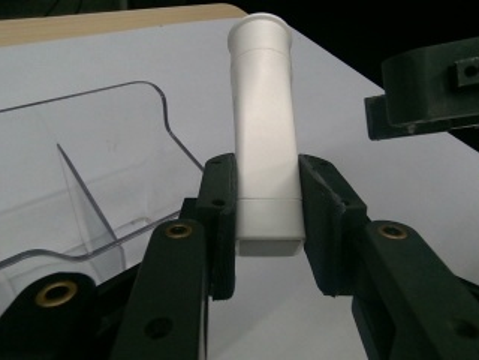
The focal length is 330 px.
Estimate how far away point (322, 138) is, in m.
0.315
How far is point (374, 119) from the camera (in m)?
0.169
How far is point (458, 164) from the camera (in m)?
0.340
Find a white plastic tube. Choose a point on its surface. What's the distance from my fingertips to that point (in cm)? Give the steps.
Where the fingertips would meet: pixel (271, 201), depth: about 11.4 cm
White plastic tube: pixel (268, 228), depth: about 9.1 cm
Forward = object depth - fingertip depth = 9.1 - 11.4 = -2.3 cm
Right of the fingertips: about -0.3 cm
Down from the fingertips: about 0.6 cm
Distance = sqrt(forward^2 + right^2 + down^2) = sqrt((-2.3)^2 + (-0.3)^2 + 0.6^2) = 2.4 cm
